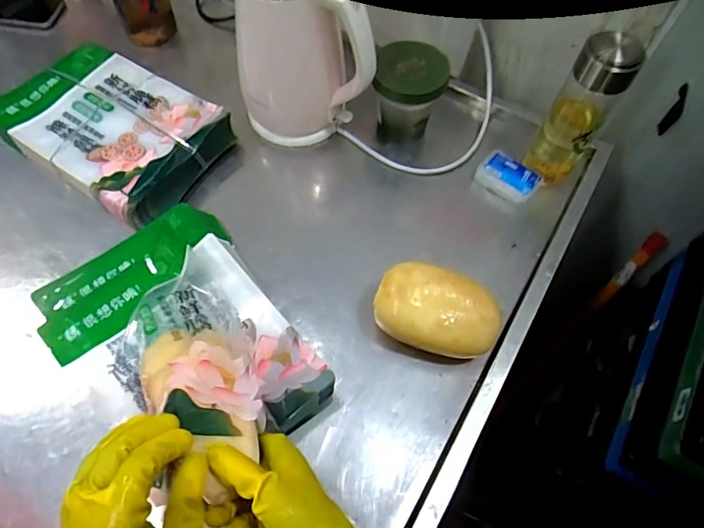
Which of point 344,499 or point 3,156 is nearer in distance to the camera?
point 344,499

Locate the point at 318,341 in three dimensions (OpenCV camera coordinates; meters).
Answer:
(-0.040, 0.092, 0.561)

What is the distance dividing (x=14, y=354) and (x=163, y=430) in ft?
1.03

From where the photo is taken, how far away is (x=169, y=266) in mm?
555

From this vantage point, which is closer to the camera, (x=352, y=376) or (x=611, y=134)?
(x=352, y=376)

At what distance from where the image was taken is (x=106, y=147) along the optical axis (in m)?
0.66

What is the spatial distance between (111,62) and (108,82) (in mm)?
42

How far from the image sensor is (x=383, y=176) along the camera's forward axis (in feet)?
2.34

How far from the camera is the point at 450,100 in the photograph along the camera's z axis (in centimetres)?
79.7

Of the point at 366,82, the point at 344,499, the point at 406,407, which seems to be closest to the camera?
the point at 344,499

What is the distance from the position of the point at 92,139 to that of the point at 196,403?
471 millimetres

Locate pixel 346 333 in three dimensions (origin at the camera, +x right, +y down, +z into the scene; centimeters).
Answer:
(-0.7, 8.2, 56.7)

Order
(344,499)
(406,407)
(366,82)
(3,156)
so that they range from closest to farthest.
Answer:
(344,499), (406,407), (366,82), (3,156)

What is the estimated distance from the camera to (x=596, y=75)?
547 millimetres

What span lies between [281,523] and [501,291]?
393 mm

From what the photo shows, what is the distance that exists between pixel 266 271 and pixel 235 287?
0.07 meters

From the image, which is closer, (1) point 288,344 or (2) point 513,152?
(1) point 288,344

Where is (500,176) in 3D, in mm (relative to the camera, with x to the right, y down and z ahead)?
(206, -121, 673)

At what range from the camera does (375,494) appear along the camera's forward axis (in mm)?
483

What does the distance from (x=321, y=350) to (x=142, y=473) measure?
282 millimetres

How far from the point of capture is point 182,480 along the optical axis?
0.33m

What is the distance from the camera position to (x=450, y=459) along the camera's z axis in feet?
1.59

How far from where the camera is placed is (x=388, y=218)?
0.68 m
